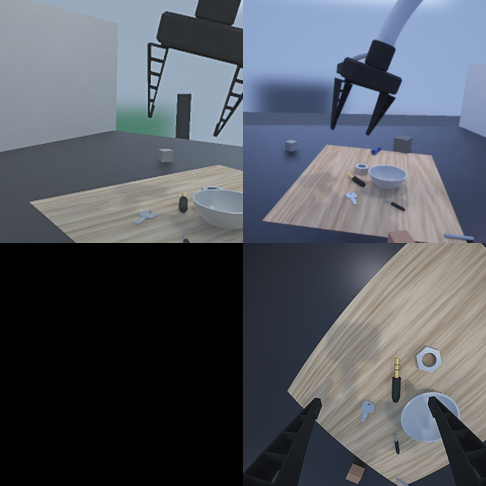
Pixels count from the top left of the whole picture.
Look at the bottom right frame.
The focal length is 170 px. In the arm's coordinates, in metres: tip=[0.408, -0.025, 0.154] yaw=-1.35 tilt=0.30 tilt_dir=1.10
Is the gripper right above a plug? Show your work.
Plug: at (396, 383)
Going straight down, the gripper lands at: (392, 366)
Gap right in the image ≈ 0.008 m
Gap up in the image ≈ -0.021 m
Image right, in the arm's axes = (cos(yaw), sin(yaw)) = (cos(-1.35), sin(-1.35)) = (0.219, -0.976)
Image up, in the arm's axes = (-sin(yaw), cos(yaw)) = (0.976, 0.219)
Move = gap right · image right + gap up · image up = 0.008 · (0.219, -0.976) + (-0.021) · (0.976, 0.219) = (-0.019, -0.012) m
Goal = tip + move = (0.408, -0.025) + (-0.019, -0.012) = (0.389, -0.037) m
Distance to move = √((-0.019)² + (-0.012)²) = 0.022 m
Lined up (within 0.02 m)? 0.022 ≥ 0.02, so no
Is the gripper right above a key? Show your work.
Key: at (367, 409)
Going straight down, the gripper lands at: (392, 366)
Gap right in the image ≈ -0.041 m
Gap up in the image ≈ -0.076 m
Image right, in the arm's axes = (cos(yaw), sin(yaw)) = (cos(-1.35), sin(-1.35)) = (0.219, -0.976)
Image up, in the arm's axes = (-sin(yaw), cos(yaw)) = (0.976, 0.219)
Move = gap right · image right + gap up · image up = -0.041 · (0.219, -0.976) + (-0.076) · (0.976, 0.219) = (-0.083, 0.023) m
Goal = tip + move = (0.408, -0.025) + (-0.083, 0.023) = (0.325, -0.002) m
Distance to move = √((-0.083)² + 0.023²) = 0.086 m
Lined up (within 0.02 m)? 0.086 ≥ 0.02, so no
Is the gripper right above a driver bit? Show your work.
Driver bit: at (402, 482)
Going straight down, the gripper lands at: (392, 366)
Gap right in the image ≈ 0.032 m
Gap up in the image ≈ -0.269 m
Image right, in the arm's axes = (cos(yaw), sin(yaw)) = (cos(-1.35), sin(-1.35)) = (0.219, -0.976)
Image up, in the arm's axes = (-sin(yaw), cos(yaw)) = (0.976, 0.219)
Move = gap right · image right + gap up · image up = 0.032 · (0.219, -0.976) + (-0.269) · (0.976, 0.219) = (-0.256, -0.090) m
Goal = tip + move = (0.408, -0.025) + (-0.256, -0.090) = (0.152, -0.115) m
Distance to move = √((-0.256)² + (-0.090)²) = 0.271 m
Lined up (within 0.02 m)? 0.271 ≥ 0.02, so no
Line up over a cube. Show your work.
Cube: at (355, 473)
Going straight down, the gripper lands at: (392, 366)
Gap right in the image ≈ -0.069 m
Gap up in the image ≈ -0.235 m
Image right, in the arm's axes = (cos(yaw), sin(yaw)) = (cos(-1.35), sin(-1.35)) = (0.219, -0.976)
Image up, in the arm's axes = (-sin(yaw), cos(yaw)) = (0.976, 0.219)
Move = gap right · image right + gap up · image up = -0.069 · (0.219, -0.976) + (-0.235) · (0.976, 0.219) = (-0.244, 0.016) m
Goal = tip + move = (0.408, -0.025) + (-0.244, 0.016) = (0.164, -0.009) m
Distance to move = √((-0.244)² + 0.016²) = 0.245 m
Lined up before the move (within 0.02 m)? 0.245 ≥ 0.02, so no
